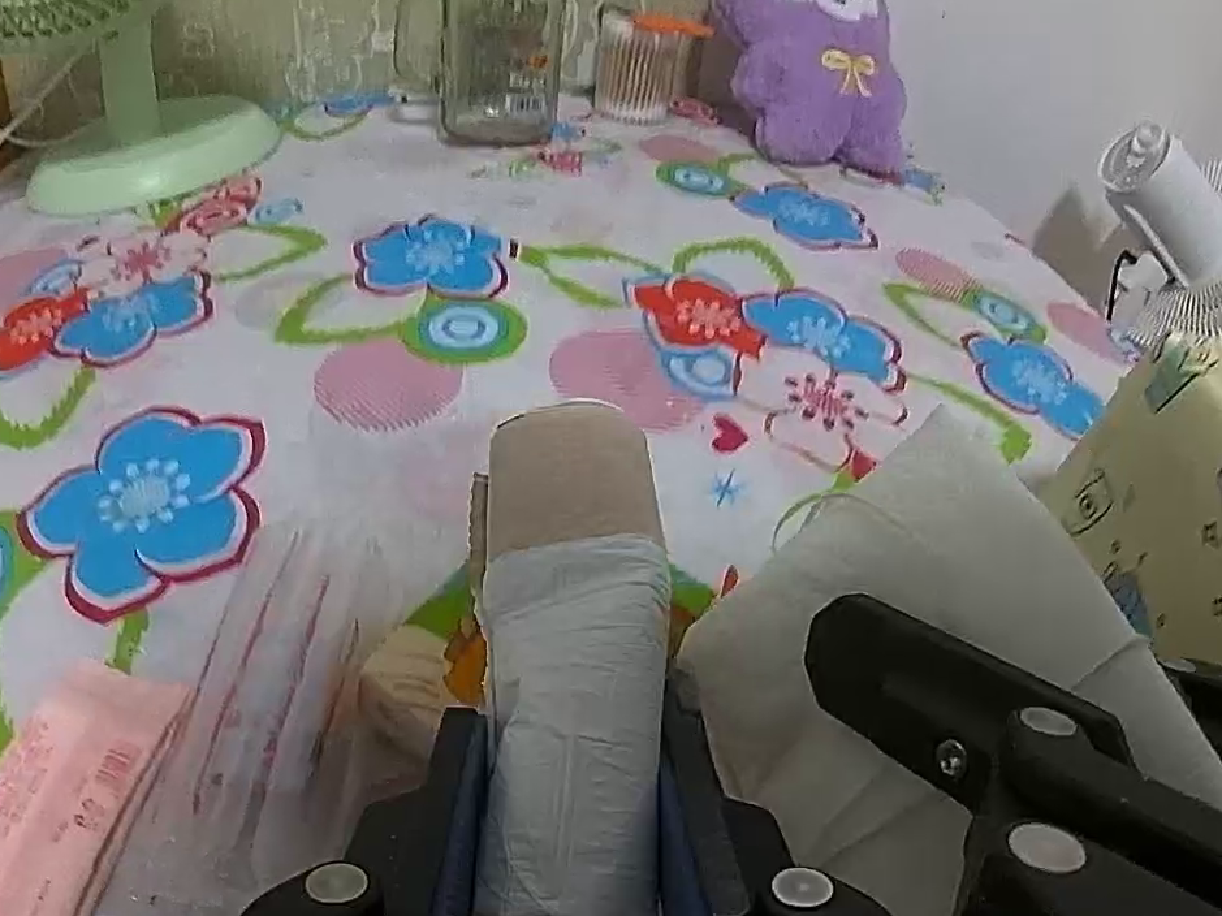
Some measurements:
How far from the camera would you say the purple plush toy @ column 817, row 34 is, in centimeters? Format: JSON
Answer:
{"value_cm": 44.5}
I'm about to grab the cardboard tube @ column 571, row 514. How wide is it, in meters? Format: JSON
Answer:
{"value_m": 0.029}
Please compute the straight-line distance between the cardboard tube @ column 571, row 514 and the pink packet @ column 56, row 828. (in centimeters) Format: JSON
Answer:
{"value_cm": 13.4}
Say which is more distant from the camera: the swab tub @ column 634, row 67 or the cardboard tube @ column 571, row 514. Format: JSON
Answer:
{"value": "swab tub"}
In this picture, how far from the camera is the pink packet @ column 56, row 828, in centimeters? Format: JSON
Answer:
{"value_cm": 14.4}
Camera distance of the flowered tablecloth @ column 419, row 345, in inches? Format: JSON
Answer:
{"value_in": 11.5}
